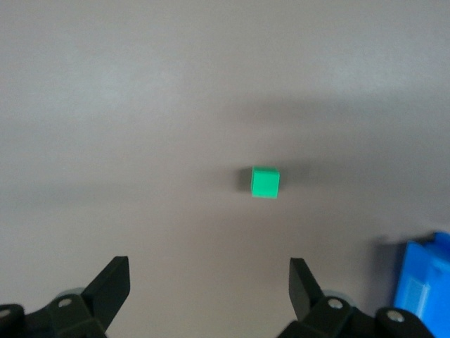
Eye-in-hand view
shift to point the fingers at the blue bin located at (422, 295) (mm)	292 to the right; 135 down
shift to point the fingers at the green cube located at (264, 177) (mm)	61 to the right; 36 up
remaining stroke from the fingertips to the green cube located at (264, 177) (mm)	212
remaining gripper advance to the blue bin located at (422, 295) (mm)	215
